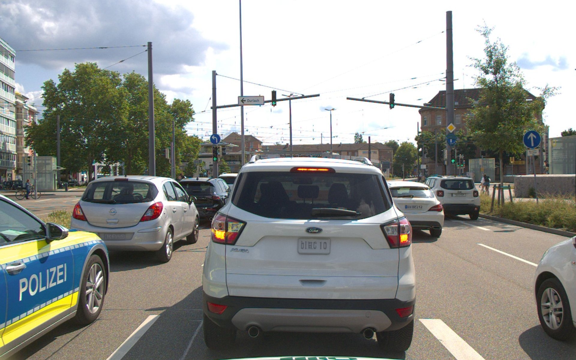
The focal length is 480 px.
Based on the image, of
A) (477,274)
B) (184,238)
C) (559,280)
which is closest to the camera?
(559,280)

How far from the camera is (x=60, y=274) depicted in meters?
4.13

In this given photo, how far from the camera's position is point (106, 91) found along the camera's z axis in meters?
77.4

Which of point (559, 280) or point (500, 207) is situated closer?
point (559, 280)

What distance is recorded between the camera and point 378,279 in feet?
11.7

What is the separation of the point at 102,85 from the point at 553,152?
64.2m

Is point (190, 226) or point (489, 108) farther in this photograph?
point (489, 108)

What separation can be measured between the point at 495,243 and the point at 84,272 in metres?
9.78

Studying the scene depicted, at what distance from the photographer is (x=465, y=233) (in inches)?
530

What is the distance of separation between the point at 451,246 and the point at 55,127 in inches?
3090

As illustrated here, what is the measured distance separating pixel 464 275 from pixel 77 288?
19.2 ft

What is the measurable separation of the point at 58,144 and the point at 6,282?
7821 cm

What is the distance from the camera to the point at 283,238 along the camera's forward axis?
11.8 feet

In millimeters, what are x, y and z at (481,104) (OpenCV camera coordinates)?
(8172, -3006, 20997)

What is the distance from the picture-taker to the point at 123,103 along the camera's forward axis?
78.1 m

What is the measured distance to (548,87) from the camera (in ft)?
62.7

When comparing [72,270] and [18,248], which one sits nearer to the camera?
[18,248]

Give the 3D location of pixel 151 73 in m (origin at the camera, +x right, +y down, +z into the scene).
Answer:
(-6.28, -4.37, 21.53)

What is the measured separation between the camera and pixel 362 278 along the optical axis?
11.6 feet

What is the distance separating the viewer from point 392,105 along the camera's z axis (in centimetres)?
2821

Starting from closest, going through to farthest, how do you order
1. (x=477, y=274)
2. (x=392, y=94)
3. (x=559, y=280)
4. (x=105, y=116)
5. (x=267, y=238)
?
(x=267, y=238)
(x=559, y=280)
(x=477, y=274)
(x=392, y=94)
(x=105, y=116)

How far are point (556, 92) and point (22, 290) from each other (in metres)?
20.3

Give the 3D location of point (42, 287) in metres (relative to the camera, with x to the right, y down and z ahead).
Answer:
(-1.97, 0.83, 3.81)
